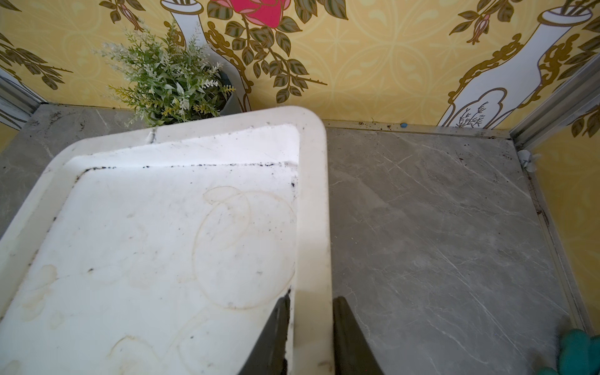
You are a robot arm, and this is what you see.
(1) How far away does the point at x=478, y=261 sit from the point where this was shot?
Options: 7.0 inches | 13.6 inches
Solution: 13.6 inches
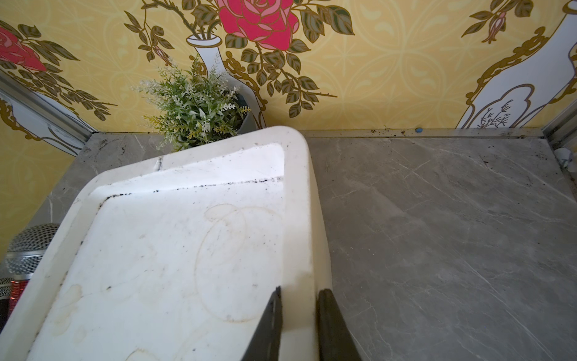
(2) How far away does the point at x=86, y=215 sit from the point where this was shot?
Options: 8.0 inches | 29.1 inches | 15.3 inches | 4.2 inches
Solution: 8.0 inches
